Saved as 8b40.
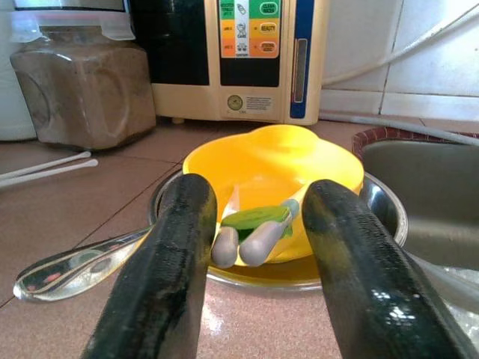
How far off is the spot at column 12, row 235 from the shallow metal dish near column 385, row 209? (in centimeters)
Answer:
roughly 26.4 cm
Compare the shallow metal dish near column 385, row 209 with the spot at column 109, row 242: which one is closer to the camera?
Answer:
the spot at column 109, row 242
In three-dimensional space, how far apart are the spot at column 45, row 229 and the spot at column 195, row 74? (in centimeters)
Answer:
roughly 23.9 cm
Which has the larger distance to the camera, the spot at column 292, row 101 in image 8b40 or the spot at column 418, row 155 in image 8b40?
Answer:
the spot at column 418, row 155 in image 8b40
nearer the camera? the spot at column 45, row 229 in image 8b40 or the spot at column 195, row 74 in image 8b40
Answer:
the spot at column 45, row 229 in image 8b40
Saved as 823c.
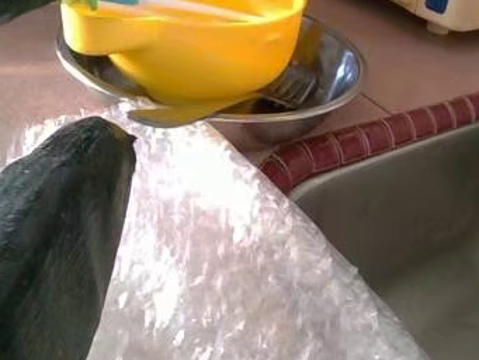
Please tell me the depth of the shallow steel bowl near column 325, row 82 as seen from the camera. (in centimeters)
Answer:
roughly 29.1 cm
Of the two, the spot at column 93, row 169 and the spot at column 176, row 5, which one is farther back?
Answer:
the spot at column 176, row 5
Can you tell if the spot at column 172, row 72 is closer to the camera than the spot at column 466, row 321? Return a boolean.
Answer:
true
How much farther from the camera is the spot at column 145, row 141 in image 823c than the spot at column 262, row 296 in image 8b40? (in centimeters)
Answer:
4.7 cm
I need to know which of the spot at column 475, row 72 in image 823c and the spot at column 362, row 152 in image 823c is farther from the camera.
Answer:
the spot at column 475, row 72 in image 823c
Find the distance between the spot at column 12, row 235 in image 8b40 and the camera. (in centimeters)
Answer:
roughly 21.8 cm
